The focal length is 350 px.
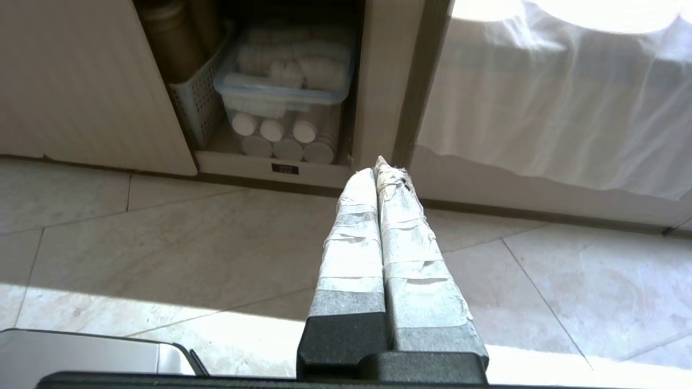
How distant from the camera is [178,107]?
778 millimetres

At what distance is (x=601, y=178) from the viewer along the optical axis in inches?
30.15

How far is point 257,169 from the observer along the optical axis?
90.7 centimetres

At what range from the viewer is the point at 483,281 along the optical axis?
81.6cm

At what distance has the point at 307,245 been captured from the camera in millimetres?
856

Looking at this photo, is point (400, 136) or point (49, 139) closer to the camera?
point (400, 136)

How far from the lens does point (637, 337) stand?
0.749 metres

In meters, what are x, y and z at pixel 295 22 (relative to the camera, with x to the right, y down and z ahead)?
(-0.147, -0.499, 0.987)

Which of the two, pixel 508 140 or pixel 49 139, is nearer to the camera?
pixel 508 140

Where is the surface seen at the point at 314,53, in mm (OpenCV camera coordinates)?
(-83, -365, 878)

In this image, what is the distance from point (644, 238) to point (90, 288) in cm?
137.1

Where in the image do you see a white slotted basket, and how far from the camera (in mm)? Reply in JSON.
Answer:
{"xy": [198, 97], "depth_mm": 857}

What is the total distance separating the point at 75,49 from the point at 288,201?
0.548 meters

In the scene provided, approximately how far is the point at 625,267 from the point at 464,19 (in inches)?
29.14

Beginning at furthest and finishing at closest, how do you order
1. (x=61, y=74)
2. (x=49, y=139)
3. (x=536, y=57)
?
(x=49, y=139)
(x=61, y=74)
(x=536, y=57)

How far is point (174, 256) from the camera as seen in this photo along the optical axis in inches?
32.18

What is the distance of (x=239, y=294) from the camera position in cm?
76.6

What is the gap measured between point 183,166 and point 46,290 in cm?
39.4
